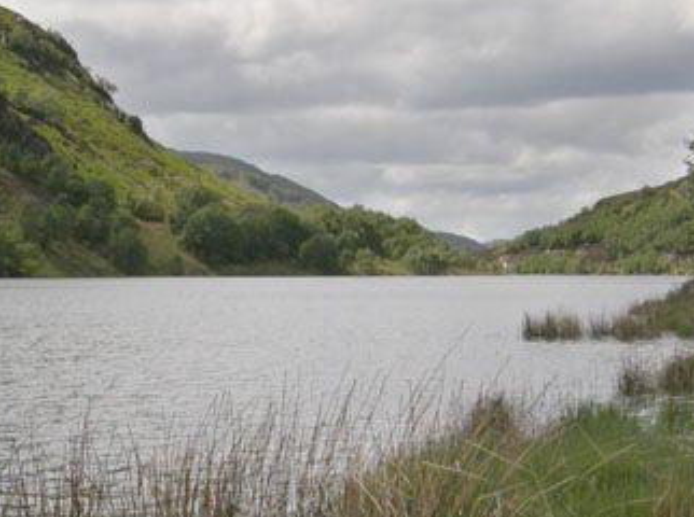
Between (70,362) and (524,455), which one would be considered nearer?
(524,455)

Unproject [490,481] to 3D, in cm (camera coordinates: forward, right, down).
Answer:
(1043, 124, 194)

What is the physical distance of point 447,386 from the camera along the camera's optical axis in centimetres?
2862

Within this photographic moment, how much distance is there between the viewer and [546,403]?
70.3 feet

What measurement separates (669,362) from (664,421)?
1023 centimetres

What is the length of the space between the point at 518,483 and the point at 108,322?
165 feet

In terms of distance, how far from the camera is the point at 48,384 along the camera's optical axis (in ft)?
100

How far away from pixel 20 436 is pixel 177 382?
10483mm

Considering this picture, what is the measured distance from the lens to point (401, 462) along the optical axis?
988cm

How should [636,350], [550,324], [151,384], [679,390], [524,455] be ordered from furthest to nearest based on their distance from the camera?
1. [550,324]
2. [636,350]
3. [151,384]
4. [679,390]
5. [524,455]

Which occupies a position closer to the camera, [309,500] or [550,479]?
[309,500]

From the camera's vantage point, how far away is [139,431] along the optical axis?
22551mm

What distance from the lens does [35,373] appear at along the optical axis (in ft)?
109

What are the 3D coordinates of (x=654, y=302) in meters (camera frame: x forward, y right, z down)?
(61.92, 15.70, 2.24)

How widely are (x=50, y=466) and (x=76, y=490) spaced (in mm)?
8578

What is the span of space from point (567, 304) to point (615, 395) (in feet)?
178

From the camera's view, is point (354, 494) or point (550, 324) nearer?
point (354, 494)

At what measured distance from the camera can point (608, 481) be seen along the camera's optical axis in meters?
13.0

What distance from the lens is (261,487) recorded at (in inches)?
405

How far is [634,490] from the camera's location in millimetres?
11995

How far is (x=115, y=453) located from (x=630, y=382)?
36.6 feet

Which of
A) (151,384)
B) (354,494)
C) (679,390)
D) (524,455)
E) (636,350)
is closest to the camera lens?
(354,494)

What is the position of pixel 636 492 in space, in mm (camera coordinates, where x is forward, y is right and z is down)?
(11909, 2836, 2296)
